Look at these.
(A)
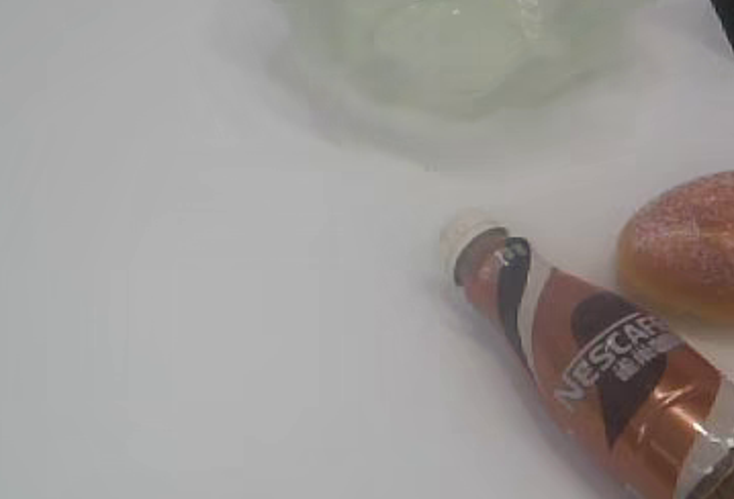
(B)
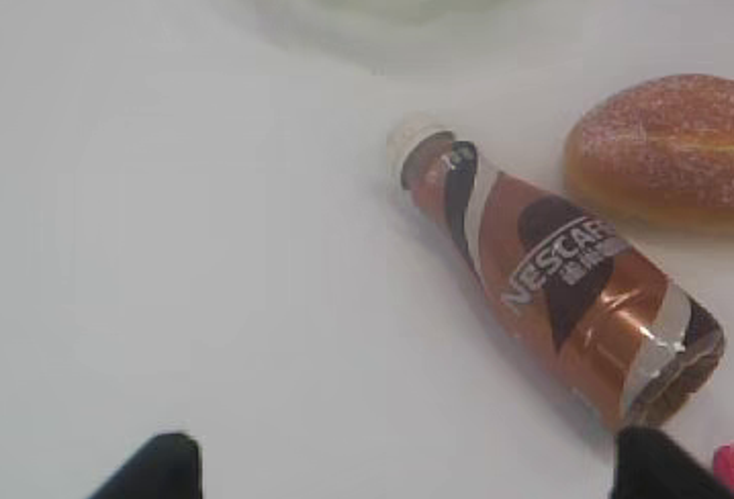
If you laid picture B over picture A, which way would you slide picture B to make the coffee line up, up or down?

Down

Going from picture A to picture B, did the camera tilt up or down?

Down

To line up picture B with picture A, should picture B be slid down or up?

Down

